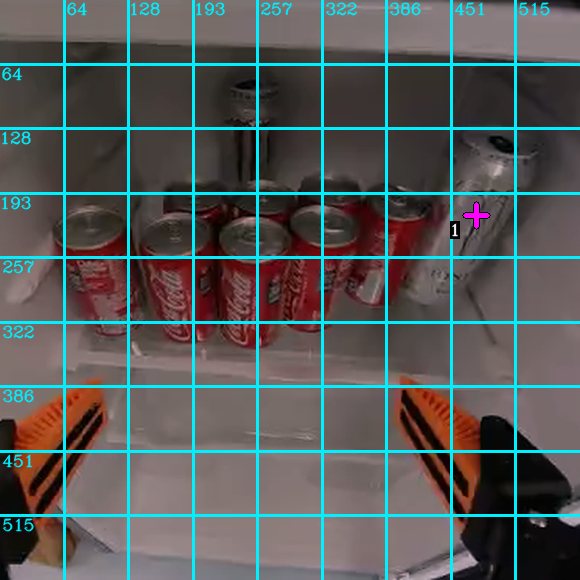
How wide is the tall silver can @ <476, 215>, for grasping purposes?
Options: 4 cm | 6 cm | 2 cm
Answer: 6 cm
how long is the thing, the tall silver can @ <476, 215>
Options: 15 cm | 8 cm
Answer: 15 cm
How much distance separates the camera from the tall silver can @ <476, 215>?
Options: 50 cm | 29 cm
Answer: 29 cm
